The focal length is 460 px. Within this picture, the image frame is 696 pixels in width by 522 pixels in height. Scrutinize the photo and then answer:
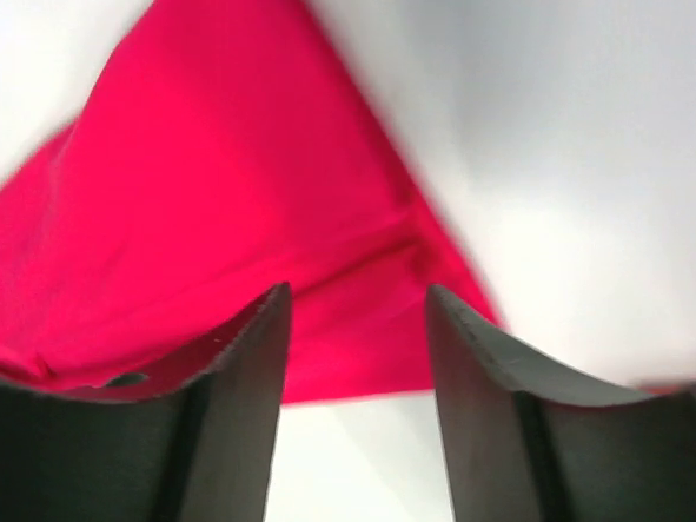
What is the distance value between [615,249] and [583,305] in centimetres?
3.1

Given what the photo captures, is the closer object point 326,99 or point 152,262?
point 326,99

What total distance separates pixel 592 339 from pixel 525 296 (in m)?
0.040

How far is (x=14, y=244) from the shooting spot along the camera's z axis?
0.312 metres

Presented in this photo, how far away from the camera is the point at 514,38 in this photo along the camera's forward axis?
6.50 inches

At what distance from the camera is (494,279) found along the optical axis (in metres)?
0.213

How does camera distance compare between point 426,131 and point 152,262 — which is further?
point 152,262

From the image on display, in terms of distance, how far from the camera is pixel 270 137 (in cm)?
20.4

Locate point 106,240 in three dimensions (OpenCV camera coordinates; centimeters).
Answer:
(-14.5, -1.2, 26.5)

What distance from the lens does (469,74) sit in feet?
0.573

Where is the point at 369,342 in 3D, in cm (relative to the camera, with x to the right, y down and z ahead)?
(1.0, 4.6, 25.2)

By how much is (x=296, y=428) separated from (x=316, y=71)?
0.808 feet

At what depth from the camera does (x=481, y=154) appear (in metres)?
0.186

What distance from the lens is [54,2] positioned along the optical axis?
218 millimetres

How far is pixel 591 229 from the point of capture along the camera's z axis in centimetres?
18.9

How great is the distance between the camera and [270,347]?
0.115 metres

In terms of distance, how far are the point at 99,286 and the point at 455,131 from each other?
0.243 meters

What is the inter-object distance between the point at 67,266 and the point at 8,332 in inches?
5.09

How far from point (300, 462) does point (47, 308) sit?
219mm

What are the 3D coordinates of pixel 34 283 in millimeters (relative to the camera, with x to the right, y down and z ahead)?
(-222, 16, 312)
